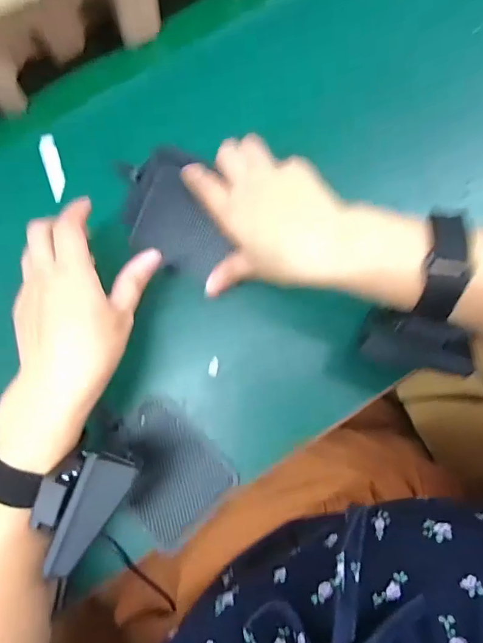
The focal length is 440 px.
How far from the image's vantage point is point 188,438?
13.50 inches

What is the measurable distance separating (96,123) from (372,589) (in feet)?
1.430

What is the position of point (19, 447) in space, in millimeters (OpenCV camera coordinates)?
(-124, 70, 247)

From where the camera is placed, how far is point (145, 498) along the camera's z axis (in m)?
0.339

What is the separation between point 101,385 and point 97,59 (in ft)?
1.061

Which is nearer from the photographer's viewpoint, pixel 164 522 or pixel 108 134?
pixel 164 522

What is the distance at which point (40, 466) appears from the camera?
0.243 m

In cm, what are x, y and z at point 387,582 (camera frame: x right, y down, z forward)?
(7.0, 12.5, 21.1)

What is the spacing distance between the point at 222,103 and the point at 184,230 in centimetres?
17.1

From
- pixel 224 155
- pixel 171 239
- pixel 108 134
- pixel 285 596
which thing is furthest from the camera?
pixel 108 134

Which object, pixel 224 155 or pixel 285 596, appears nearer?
pixel 285 596

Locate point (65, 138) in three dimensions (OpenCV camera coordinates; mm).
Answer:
(-165, -172, 414)

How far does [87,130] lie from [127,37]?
8.9cm

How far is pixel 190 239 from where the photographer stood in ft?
1.274

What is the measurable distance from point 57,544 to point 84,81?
0.391 metres

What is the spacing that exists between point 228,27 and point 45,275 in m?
0.319

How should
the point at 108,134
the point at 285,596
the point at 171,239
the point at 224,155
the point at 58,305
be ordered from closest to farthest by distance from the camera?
the point at 285,596 → the point at 58,305 → the point at 224,155 → the point at 171,239 → the point at 108,134

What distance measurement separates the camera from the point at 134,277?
30.2cm

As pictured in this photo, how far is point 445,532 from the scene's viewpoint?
0.721ft

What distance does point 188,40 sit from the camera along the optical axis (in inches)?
16.87

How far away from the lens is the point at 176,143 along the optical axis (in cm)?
46.2

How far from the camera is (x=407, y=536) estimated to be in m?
0.226
